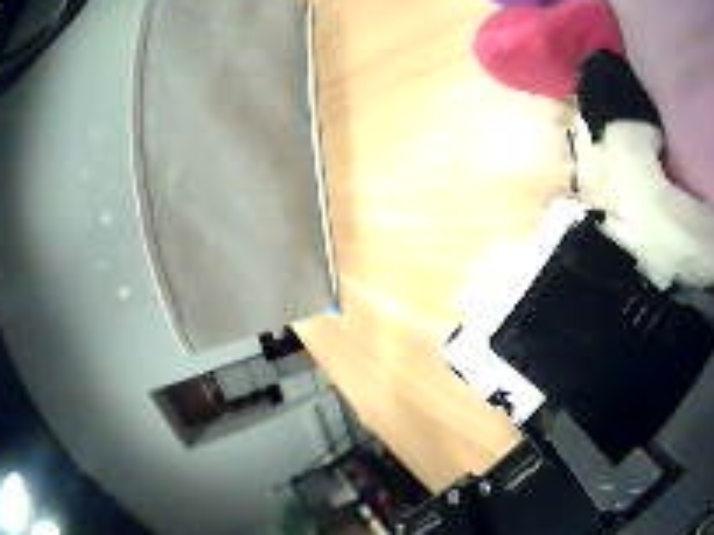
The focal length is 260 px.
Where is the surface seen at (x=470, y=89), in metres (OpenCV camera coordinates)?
(0.045, -0.075, 0.090)

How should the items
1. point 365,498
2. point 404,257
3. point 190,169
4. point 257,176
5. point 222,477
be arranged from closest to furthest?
point 404,257 → point 190,169 → point 257,176 → point 365,498 → point 222,477

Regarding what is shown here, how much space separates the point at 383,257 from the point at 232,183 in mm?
136

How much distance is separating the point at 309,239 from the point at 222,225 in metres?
0.080

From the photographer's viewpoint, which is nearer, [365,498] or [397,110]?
[397,110]

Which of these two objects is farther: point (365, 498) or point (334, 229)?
point (365, 498)

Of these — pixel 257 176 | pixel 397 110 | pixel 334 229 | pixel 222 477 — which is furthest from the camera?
pixel 222 477

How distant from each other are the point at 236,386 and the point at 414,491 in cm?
208.7

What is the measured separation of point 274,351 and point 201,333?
2722 mm

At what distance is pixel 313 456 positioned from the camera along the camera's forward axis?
3.383 meters

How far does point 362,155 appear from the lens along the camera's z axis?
6.96 inches

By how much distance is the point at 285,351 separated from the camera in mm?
2756

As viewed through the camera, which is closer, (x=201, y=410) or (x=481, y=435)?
(x=481, y=435)

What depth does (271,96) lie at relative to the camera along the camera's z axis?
19.9cm

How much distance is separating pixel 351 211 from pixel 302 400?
3573 millimetres

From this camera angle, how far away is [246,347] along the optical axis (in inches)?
103.59

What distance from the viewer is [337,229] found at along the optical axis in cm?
24.4

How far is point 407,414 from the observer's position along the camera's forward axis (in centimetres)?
22.0

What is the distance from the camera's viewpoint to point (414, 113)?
0.123m

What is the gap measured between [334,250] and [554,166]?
0.213 metres

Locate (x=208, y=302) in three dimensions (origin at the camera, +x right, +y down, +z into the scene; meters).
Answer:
(-0.130, 0.030, 0.216)

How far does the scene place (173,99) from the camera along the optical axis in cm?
16.1

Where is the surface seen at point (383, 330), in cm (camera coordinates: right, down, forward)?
(2.1, 5.2, 21.6)
